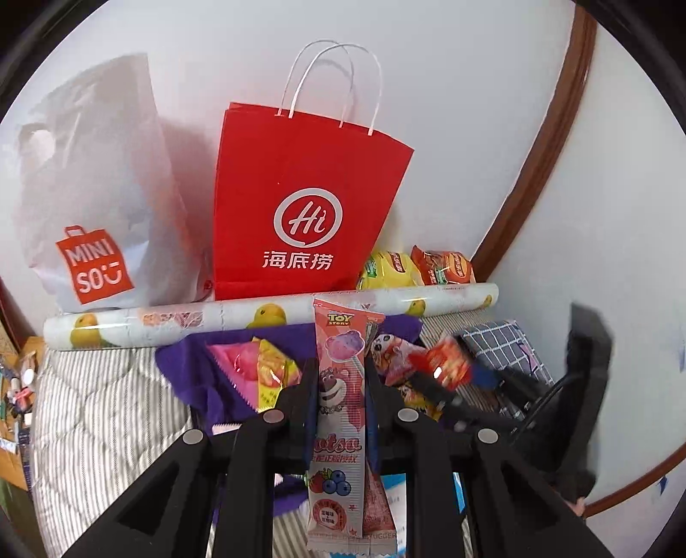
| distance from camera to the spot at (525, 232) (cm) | 59 |
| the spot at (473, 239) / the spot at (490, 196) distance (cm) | 14 |
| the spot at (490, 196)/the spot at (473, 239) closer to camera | spot at (490, 196) |
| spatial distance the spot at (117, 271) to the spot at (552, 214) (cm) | 89 |
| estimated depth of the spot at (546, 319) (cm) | 55 |
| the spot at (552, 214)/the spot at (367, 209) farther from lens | spot at (552, 214) |
